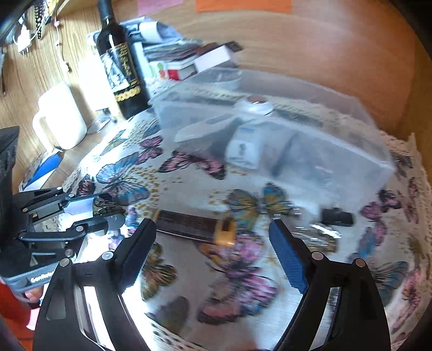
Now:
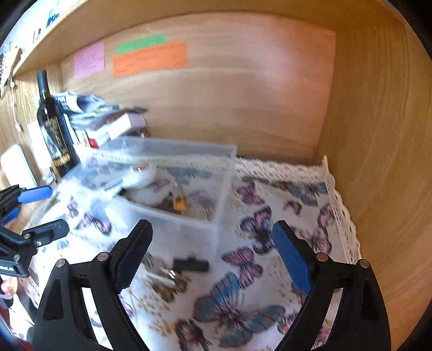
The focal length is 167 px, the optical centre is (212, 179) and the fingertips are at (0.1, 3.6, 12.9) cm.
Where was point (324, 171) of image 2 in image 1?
[410, 146]
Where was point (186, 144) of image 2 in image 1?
[303, 83]
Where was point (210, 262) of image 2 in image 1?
[352, 215]
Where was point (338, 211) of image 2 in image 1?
[422, 185]
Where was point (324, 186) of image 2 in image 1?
[409, 160]
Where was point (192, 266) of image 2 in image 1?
[343, 217]
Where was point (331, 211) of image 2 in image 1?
[415, 185]
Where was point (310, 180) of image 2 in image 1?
[399, 152]
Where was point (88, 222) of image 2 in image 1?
[183, 160]
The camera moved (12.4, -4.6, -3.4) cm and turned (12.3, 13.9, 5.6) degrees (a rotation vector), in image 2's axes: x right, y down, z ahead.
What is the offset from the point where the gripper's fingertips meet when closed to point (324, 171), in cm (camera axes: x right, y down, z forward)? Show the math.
Same point in image 1: (410, 146)
Lens distortion: too large to triangulate
Depth ≈ 27.4 cm
Right of the camera ≈ 22.0 cm
Down from the camera ≈ -1.5 cm
Offset = (right, down, depth) - fingertips = (22.0, -1.5, 27.4) - (0.1, 3.6, 12.9) = (21.9, -5.1, 14.5) cm
Between the fingers? no
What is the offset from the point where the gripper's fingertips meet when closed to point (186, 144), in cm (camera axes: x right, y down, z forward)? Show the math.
Same point in image 1: (303, 83)
Lens distortion: too large to triangulate
Depth ≈ 28.4 cm
Right of the camera = (x - centre x) · depth / focal length = (186 - 212) · 28.4 / 167 = -4.4 cm
Down from the camera = (y - centre y) · depth / focal length = (144 - 179) · 28.4 / 167 = -6.0 cm
Offset = (right, down, depth) - fingertips = (-4.4, -6.0, 28.4) - (0.1, 3.6, 12.9) = (-4.5, -9.6, 15.5) cm
Between the fingers? no
